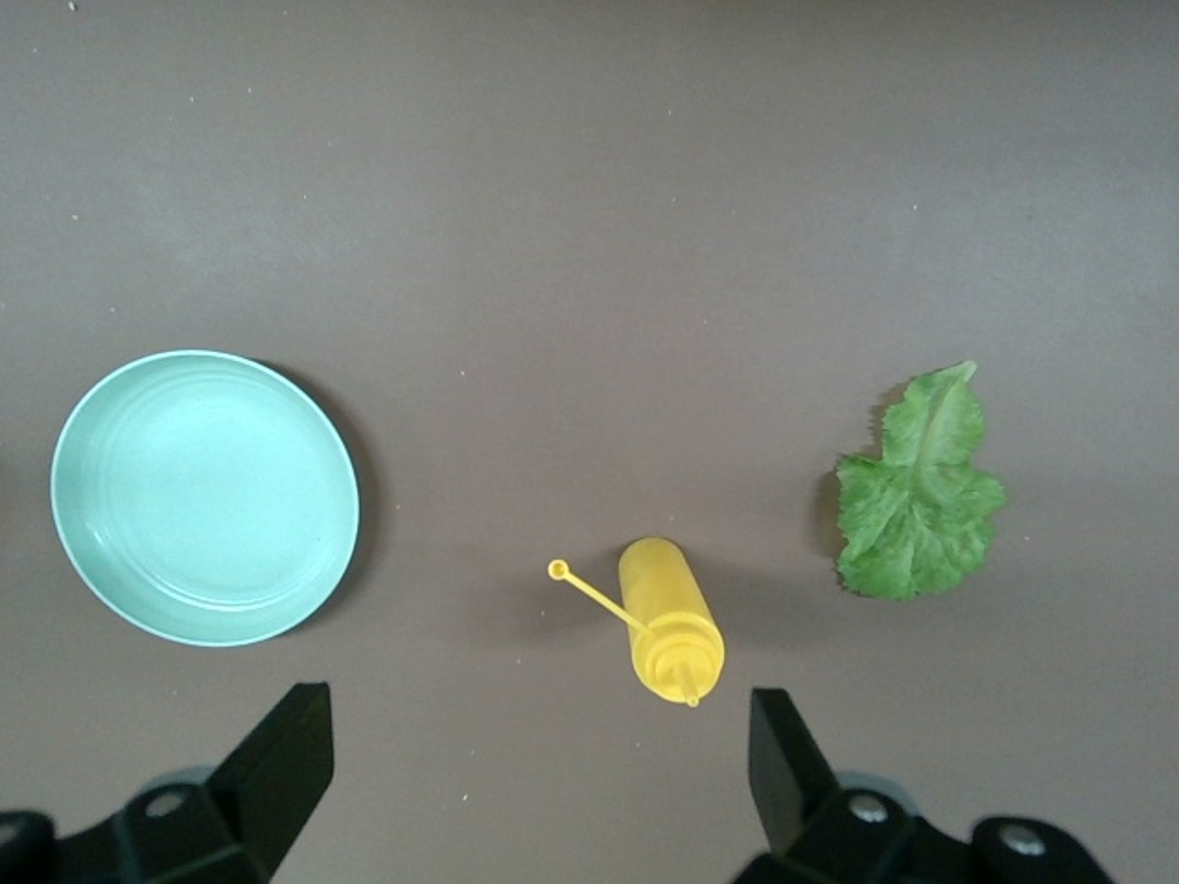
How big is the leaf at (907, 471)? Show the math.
Real span ≈ 13.8 cm
Edges: (892, 405), (935, 592)
Span in pixels = √((935 − 892)² + (592 − 405)²) = 192 px
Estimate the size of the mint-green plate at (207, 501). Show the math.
Real span ≈ 19.8 cm
Edges: (94, 388), (315, 609)
Span in pixels = √((315 − 94)² + (609 − 388)²) = 313 px
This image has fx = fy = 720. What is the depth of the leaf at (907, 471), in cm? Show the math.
Distance from the camera = focal length × real span / span in pixels = 720 × 13.8 / 192 = 51.8 cm
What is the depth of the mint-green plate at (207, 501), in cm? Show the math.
Distance from the camera = focal length × real span / span in pixels = 720 × 19.8 / 313 = 45.5 cm
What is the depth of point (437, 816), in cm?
52.8
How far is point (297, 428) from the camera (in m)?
0.47
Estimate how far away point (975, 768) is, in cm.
52.9
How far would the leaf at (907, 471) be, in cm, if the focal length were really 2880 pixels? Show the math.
Distance from the camera = focal length × real span / span in pixels = 2880 × 13.8 / 192 = 207.0 cm
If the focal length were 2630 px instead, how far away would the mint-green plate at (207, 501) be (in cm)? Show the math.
Distance from the camera = focal length × real span / span in pixels = 2630 × 19.8 / 313 = 166.4 cm
